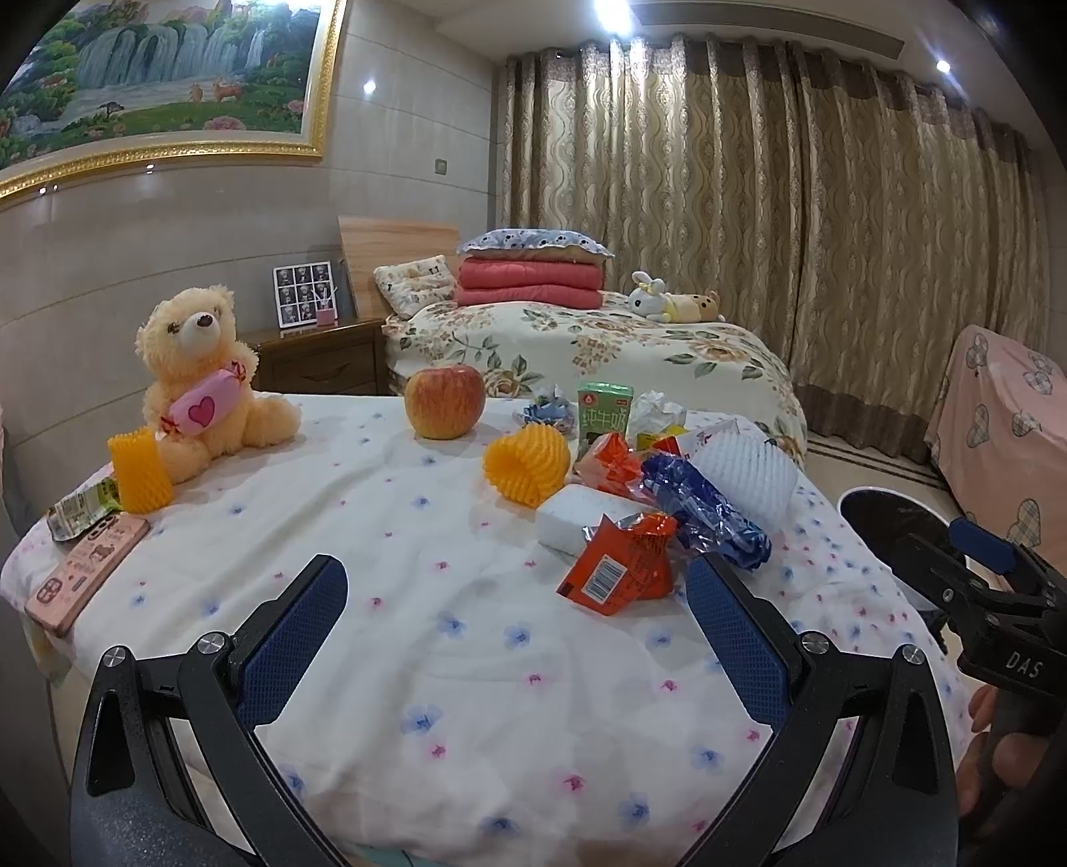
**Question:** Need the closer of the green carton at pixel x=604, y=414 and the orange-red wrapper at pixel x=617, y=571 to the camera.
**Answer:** the orange-red wrapper

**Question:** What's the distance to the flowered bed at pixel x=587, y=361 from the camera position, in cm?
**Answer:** around 114.8 centimetres

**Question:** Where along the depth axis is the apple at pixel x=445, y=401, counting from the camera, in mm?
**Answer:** around 423 millimetres

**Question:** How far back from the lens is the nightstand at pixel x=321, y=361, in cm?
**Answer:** around 125.8 centimetres

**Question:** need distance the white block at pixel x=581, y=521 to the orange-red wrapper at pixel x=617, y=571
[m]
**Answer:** around 0.057 metres

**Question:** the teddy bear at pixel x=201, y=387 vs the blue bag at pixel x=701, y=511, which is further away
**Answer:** the teddy bear

